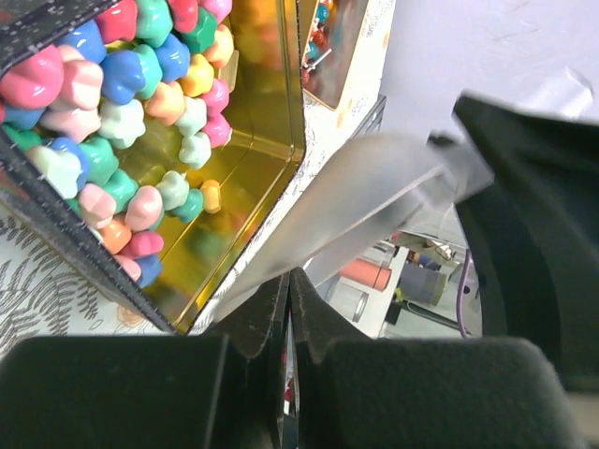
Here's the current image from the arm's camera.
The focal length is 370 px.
Input: Of the spot at [41, 286] and the spot at [362, 97], which has the smaller depth?
Output: the spot at [41, 286]
Input: How far is the spot at [193, 179] from me, looking through this camera?
Output: 256 mm
Input: What's the distance between the spot at [591, 341] and the spot at [314, 247]?
Output: 102 mm
Input: Tell me if the spot at [591, 341] is beyond 80 mm from the camera.
Output: yes
